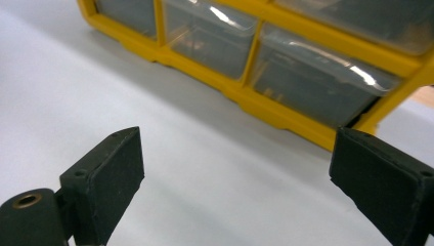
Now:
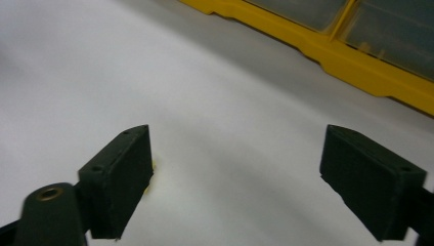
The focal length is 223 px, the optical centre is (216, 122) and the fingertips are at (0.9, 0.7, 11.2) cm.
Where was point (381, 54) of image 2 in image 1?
[279, 98]
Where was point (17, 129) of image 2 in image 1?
out of view
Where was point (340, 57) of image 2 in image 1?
[250, 100]
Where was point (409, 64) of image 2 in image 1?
[297, 105]
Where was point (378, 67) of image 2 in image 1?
[277, 108]
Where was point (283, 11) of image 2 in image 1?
[208, 64]
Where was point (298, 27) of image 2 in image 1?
[219, 76]
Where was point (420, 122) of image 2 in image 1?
[308, 148]
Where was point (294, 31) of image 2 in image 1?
[216, 79]
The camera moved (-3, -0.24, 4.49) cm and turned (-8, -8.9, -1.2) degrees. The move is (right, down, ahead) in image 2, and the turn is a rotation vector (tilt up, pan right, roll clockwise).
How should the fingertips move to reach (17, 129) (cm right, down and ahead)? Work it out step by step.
Same point in image 1: out of view, so can't triangulate
Estimated depth ≈ 18.2 cm
Right of the camera ≈ -16.4 cm
Down from the camera ≈ 0.6 cm
From the fingertips = (right, down, depth) - fingertips = (-16.4, 0.6, 18.2) - (0.9, 0.7, 11.2) = (-17.3, -0.1, 7.0) cm
Between the fingers? no
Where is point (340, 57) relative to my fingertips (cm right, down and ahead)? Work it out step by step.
Same point in image 1: (250, 100)
Lens distortion: small
With the camera's turn undone = (250, 100) rotated by (8, 8.9, 1.2) degrees = (289, 68)
Parallax in x = 289 - 340 = -51 px
Pixels from centre = 289 - 216 = 73 px
Depth = (focal length * move right - pixels from centre * move ahead) / parallax = (223 * (-3) - 73 * 4.49) / (-51) = (-669 - 327.77) / (-51) = -996.77 / (-51) = 19.5 cm
Right of the camera = (x - centre x) * depth / focal length = (340 - 216) * 19.5 / 223 = 10.8 cm
Down from the camera = (y - centre y) * depth / focal length = (57 - 122) * 19.5 / 223 = -5.7 cm
From the fingertips = (right, down, depth) - fingertips = (10.8, -5.7, 19.5) - (0.9, 0.7, 11.2) = (9.9, -6.4, 8.3) cm
Between the fingers? no
